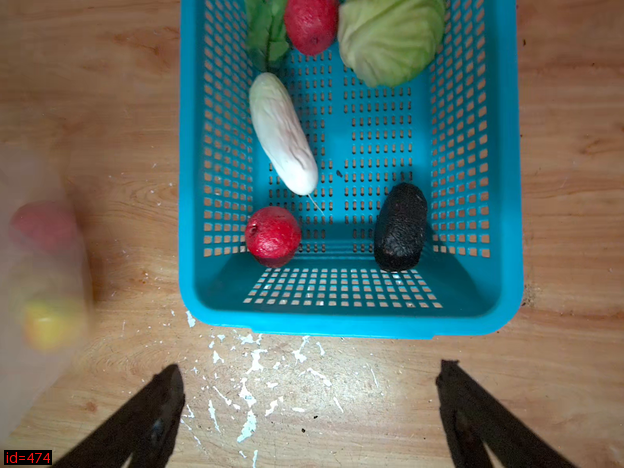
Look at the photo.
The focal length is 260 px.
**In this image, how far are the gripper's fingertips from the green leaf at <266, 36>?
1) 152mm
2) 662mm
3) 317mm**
3)

